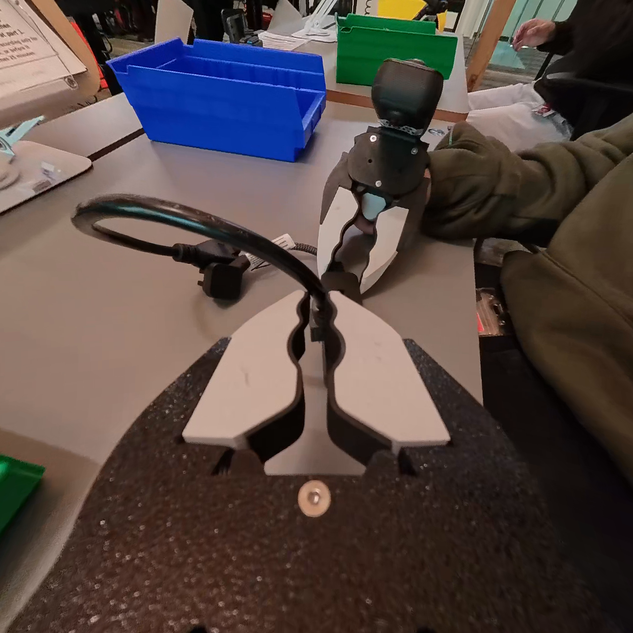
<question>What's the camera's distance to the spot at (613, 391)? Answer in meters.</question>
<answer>0.226m.</answer>
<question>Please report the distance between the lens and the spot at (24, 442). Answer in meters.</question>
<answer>0.188m.</answer>
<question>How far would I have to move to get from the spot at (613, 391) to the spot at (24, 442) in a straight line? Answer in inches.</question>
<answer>18.2in.</answer>
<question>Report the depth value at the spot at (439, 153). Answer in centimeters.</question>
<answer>28.9cm.</answer>
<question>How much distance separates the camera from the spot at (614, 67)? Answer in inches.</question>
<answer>29.3in.</answer>
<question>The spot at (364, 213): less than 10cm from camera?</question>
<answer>No.</answer>
